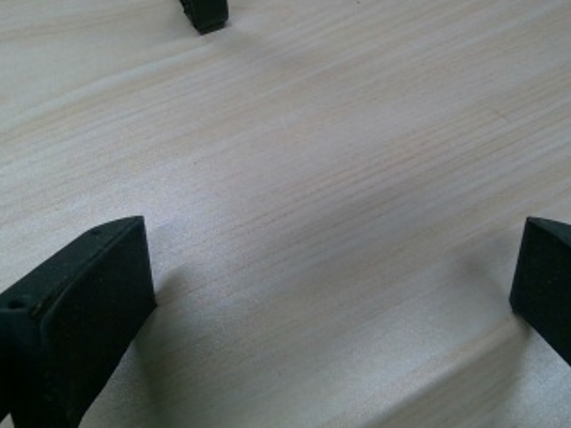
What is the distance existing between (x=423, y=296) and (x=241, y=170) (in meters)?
0.06

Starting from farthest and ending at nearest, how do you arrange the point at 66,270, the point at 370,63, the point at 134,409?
the point at 370,63
the point at 134,409
the point at 66,270

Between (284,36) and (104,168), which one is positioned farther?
(284,36)

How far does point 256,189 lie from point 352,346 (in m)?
0.05

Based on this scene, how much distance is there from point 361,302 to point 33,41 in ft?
0.49

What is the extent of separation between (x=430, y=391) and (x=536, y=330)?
0.03 metres

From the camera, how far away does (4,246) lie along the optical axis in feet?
0.36

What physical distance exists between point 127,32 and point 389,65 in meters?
0.10

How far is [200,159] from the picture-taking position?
0.396ft

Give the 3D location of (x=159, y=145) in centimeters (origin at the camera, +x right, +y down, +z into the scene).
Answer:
(-4.0, -2.2, 12.3)

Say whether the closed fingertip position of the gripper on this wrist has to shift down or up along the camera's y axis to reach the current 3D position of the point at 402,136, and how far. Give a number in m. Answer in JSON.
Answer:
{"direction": "up", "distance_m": 0.032}

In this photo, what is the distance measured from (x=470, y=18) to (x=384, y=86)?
0.165 ft

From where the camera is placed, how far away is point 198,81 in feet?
0.44

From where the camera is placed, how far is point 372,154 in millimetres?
120

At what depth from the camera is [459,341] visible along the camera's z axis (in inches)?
3.76

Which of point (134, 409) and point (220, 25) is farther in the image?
point (220, 25)

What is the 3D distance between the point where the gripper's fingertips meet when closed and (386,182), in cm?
2.4

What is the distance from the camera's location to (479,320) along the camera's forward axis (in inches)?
3.84

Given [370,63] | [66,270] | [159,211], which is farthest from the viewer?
[370,63]

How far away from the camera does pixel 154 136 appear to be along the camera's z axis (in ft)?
0.41

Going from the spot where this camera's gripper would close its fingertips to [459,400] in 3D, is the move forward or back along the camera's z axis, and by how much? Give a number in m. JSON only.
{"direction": "back", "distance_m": 0.023}

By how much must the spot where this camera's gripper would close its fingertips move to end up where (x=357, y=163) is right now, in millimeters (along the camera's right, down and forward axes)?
(9, -23, 5)

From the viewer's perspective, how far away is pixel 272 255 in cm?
10.7

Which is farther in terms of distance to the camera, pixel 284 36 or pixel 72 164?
pixel 284 36

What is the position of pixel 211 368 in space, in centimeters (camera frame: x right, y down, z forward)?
(-1.8, 3.8, 9.5)

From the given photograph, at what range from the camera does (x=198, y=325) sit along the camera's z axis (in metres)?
0.10

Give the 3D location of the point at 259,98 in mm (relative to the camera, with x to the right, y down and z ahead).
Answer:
(-9, -39, 130)
